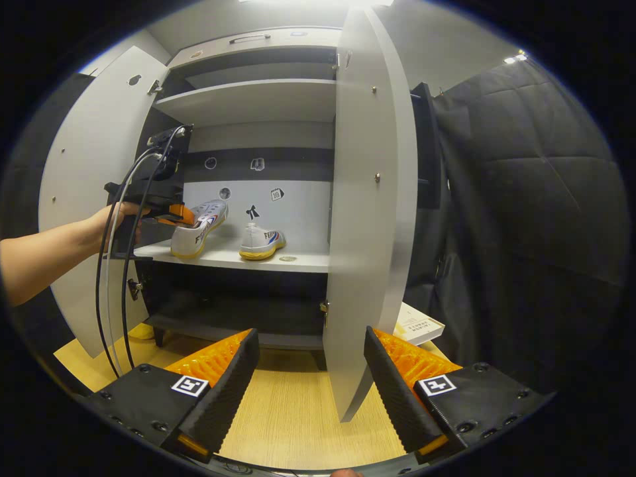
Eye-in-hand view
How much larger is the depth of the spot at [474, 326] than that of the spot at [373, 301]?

50.6 cm

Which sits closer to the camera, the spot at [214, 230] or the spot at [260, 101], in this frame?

the spot at [260, 101]

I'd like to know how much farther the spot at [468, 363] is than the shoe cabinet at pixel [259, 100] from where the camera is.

20.1 cm

